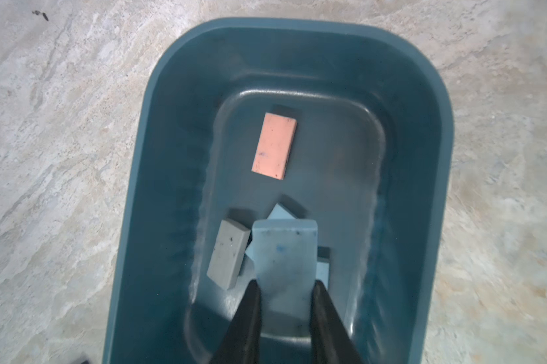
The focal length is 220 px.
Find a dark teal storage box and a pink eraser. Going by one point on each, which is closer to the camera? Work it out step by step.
Dark teal storage box: pixel (345, 78), depth ≈ 14.7 cm
Pink eraser: pixel (279, 127), depth ≈ 16.9 cm
Depths: 14.7 < 16.9
Answer: dark teal storage box
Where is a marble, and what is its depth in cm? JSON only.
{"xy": [516, 32], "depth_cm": 15.8}
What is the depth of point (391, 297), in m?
0.12
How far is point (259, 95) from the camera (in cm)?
18.0
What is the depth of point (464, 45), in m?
0.16
